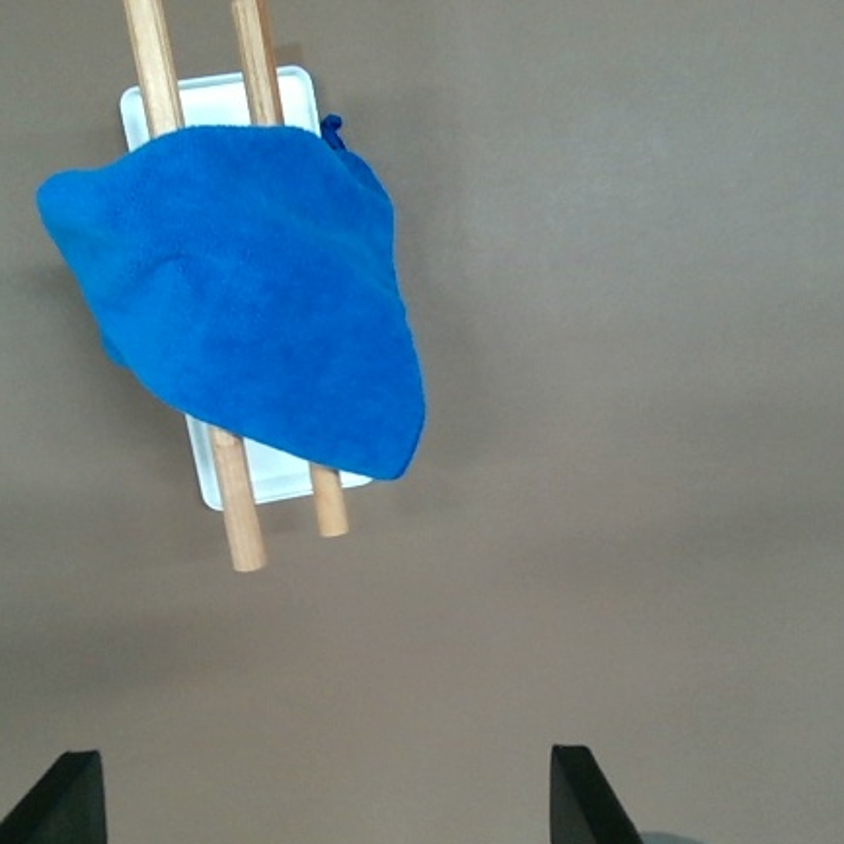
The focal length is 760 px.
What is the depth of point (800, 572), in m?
0.52
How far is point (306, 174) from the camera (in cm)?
33.2
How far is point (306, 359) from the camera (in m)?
0.33
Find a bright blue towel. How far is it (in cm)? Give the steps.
Position in the image: (227, 252)
Edge pixels: (201, 128), (255, 439)
Span in pixels = √((255 - 201)² + (439 - 128)²) = 316 px
Real span ≈ 12.4 cm
Distance = focal length · real span / span in pixels = 760 · 12.4 / 316 = 29.8 cm
